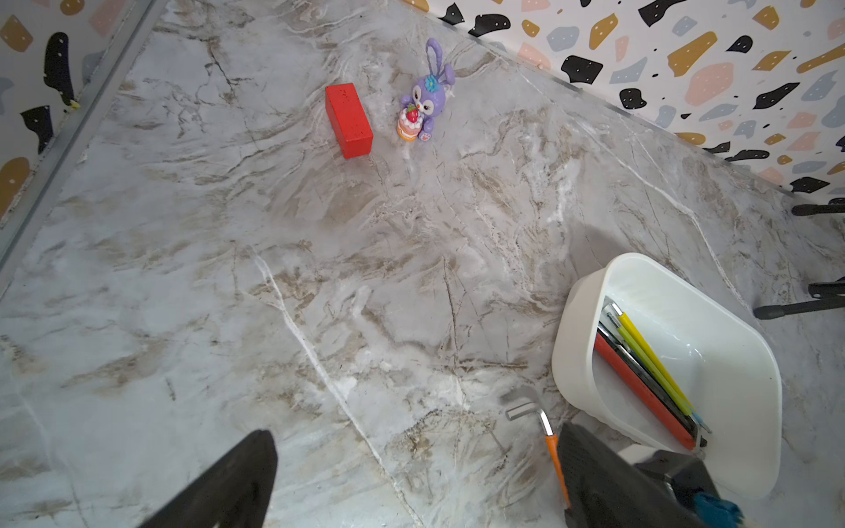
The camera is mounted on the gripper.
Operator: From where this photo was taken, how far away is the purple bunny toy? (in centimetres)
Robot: around 29.2 cm
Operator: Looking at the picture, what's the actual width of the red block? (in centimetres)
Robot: around 3.5 cm
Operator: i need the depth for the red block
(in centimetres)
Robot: around 28.5 cm
